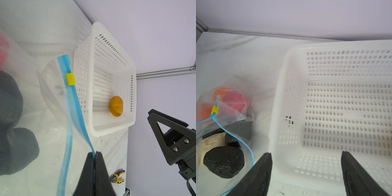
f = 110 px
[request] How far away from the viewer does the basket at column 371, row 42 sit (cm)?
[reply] 23.5 cm
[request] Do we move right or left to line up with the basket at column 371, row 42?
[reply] right
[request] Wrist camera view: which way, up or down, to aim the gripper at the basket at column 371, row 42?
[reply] up
